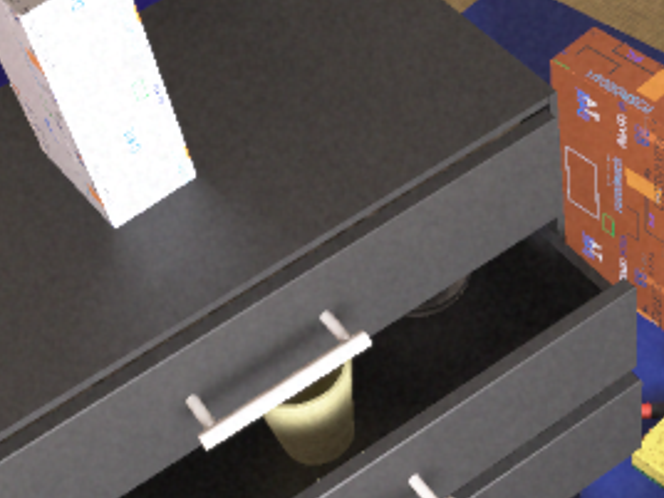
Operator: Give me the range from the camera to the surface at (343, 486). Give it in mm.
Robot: About 831 mm
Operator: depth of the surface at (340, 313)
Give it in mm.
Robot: About 850 mm
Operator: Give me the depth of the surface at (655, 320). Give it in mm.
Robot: About 1341 mm
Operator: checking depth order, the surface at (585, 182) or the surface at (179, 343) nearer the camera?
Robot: The surface at (179, 343)
